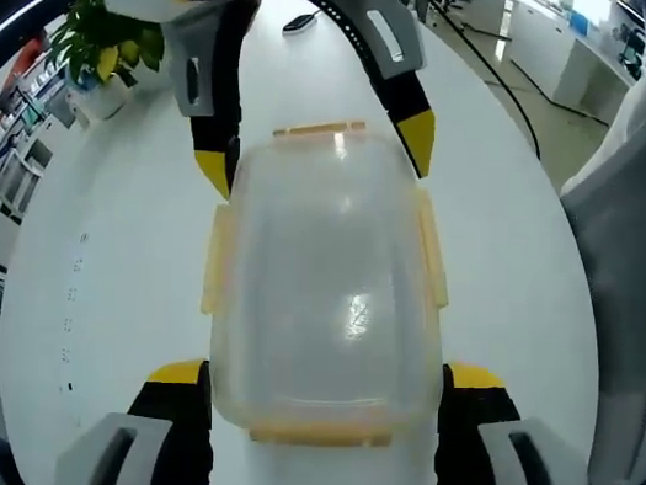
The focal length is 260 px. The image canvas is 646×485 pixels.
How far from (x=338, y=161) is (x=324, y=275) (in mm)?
85

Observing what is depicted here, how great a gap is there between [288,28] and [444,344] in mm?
615

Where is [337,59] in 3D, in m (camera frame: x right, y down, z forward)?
(0.022, -0.289, 0.338)

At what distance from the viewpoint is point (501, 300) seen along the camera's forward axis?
0.540 ft

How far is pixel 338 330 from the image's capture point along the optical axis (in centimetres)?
14.2

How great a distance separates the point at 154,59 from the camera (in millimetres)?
300

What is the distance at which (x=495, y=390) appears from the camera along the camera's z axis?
6.8 centimetres

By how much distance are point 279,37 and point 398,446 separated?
0.664m

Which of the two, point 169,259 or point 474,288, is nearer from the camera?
point 474,288

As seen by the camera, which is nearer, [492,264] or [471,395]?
[471,395]

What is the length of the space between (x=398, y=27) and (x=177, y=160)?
0.965ft

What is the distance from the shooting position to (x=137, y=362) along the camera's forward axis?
17.9 cm

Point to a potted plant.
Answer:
(110, 44)

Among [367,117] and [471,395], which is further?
[367,117]

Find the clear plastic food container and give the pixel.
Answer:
(325, 278)

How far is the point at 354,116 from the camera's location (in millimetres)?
267

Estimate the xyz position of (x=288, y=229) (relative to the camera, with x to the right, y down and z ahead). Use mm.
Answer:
(-23, -9, 173)

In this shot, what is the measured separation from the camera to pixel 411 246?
157mm

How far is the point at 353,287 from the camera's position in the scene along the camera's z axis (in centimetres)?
15.3

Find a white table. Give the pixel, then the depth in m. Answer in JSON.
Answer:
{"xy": [122, 248], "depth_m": 0.237}
